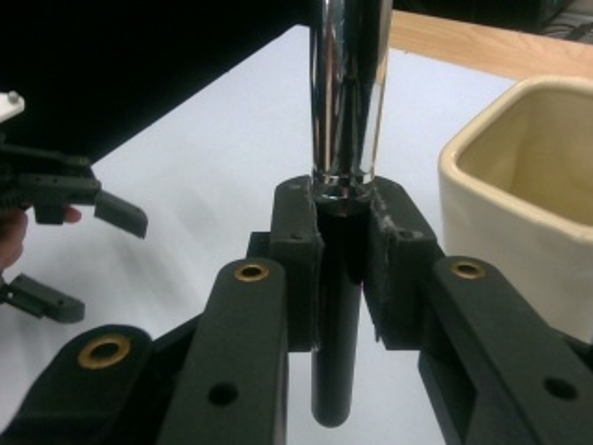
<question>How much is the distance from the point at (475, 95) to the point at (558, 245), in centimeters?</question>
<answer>25.6 cm</answer>
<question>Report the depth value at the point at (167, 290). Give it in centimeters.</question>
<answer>32.8 cm</answer>
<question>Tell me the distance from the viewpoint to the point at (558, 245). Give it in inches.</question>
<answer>5.6 in</answer>
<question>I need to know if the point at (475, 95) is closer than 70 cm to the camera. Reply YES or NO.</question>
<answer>YES</answer>
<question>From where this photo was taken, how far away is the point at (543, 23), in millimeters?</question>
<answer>1520 mm</answer>
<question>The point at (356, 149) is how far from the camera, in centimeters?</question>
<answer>8.9 cm</answer>
